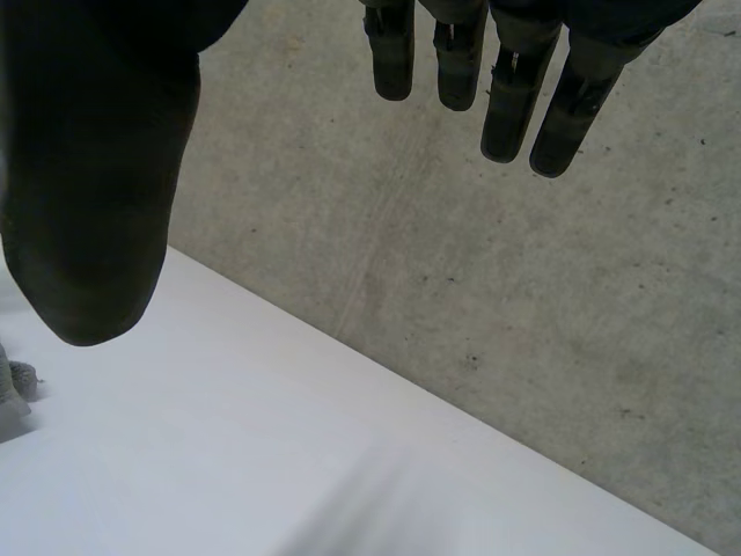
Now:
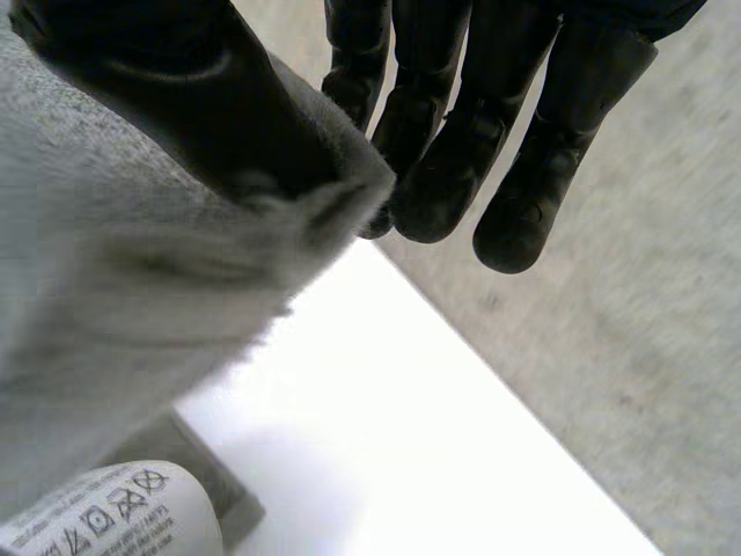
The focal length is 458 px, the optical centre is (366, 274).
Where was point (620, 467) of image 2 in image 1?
[646, 480]
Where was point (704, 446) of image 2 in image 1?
[708, 431]
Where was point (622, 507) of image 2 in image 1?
[664, 521]
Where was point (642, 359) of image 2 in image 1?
[624, 370]
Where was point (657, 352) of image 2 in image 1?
[634, 359]
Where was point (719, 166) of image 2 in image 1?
[620, 188]
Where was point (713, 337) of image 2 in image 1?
[674, 330]
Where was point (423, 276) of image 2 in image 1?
[398, 358]
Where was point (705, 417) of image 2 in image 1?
[698, 404]
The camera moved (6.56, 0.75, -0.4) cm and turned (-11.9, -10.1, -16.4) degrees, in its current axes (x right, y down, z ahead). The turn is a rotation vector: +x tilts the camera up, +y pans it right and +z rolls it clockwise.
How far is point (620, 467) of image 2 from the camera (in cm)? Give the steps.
Match in image 1: (646, 480)
Lens distortion: small
Corrected for the turn = (646, 480) rotated by (11.9, 10.1, 16.4) degrees = (675, 473)
Disparity in x = 675 − 620 = 55 px
Pixels from centre = 675 − 366 = 309 px
Depth = (focal length × move right − pixels from centre × move ahead) ÷ disparity = (458 × 6.56 − 309 × (-0.4)) ÷ 55 = (3004.48 − (-123.6)) ÷ 55 = 3128.08 ÷ 55 = 56.9 cm
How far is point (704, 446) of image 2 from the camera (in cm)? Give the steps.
Match in image 1: (708, 431)
Lens distortion: small
Corrected for the turn = (708, 431) rotated by (11.9, 10.1, 16.4) degrees = (766, 453)
Disparity in x = 766 − 704 = 62 px
Pixels from centre = 766 − 366 = 400 px
Depth = (focal length × move right − pixels from centre × move ahead) ÷ disparity = (458 × 6.56 − 400 × (-0.4)) ÷ 62 = (3004.48 − (-160)) ÷ 62 = 3164.48 ÷ 62 = 51.0 cm
